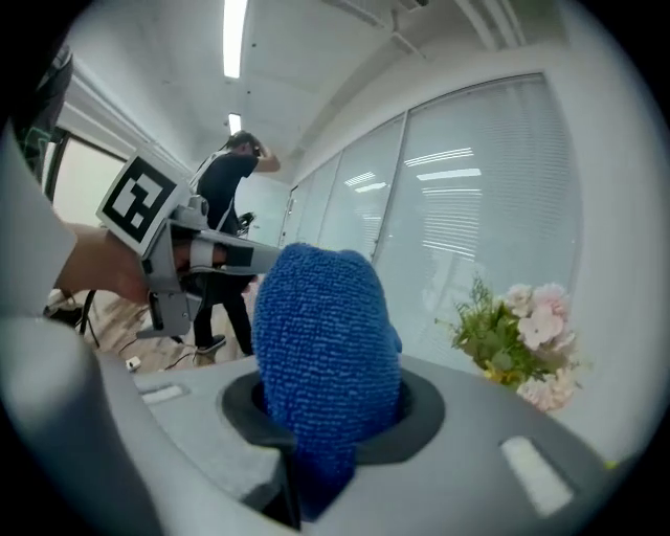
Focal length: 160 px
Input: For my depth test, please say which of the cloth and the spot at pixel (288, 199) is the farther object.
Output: The spot at pixel (288, 199)
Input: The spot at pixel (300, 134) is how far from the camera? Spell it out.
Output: Two hundred ninety-three centimetres
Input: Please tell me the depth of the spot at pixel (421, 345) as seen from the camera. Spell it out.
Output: Seventy-four centimetres
